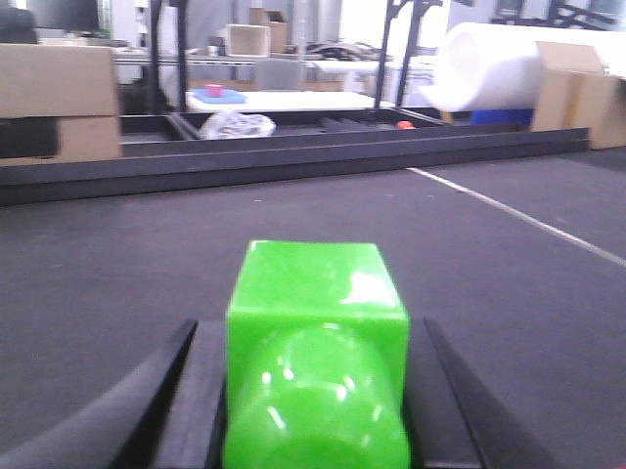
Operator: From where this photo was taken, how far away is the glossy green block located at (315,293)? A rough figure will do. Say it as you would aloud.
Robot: ten centimetres
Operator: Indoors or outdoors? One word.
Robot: Indoors
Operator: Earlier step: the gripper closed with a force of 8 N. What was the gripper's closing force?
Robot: It was 8 N.
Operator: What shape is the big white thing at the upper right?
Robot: It looks like a cylinder, like a large roll lying on its side.
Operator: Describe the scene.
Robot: A shiny bright green object is held between dark gripper fingers above a dark, flat surface. A dark rail runs across behind it, with cardboard boxes, a large white roll and some cluttered work surfaces in the background.
